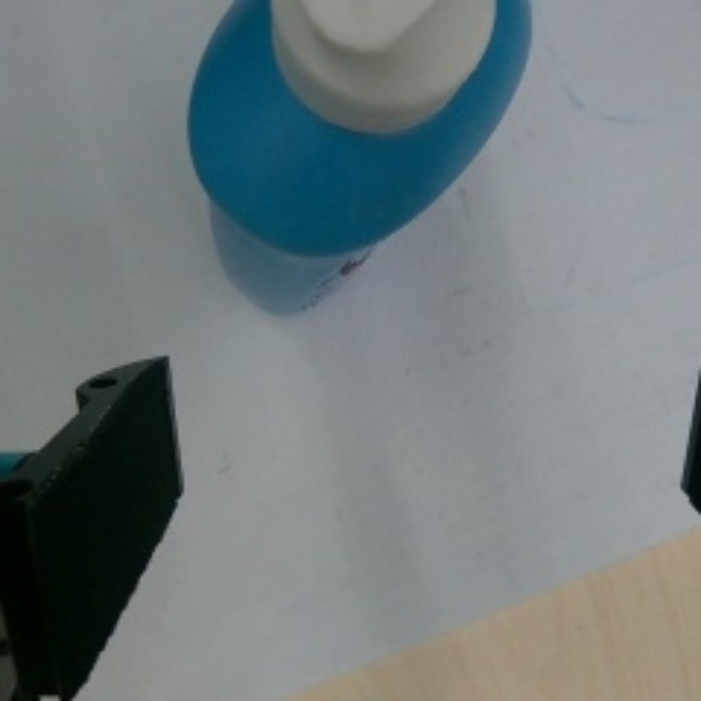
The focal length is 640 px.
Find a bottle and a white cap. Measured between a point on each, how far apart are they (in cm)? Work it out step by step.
Bottle: pixel (354, 92), depth ≈ 9.0 cm
White cap: pixel (381, 56), depth ≈ 8.4 cm
Difference in the image plane ≈ 0.4 cm
Depth difference = 9.0 - 8.4 = 0.6 cm
Distance = √(difference in the image plane² + depth difference²) = √(0.4² + 0.6²) = 0.7 cm
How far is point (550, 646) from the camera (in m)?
0.290
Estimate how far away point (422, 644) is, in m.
0.281
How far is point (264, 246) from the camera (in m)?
0.132
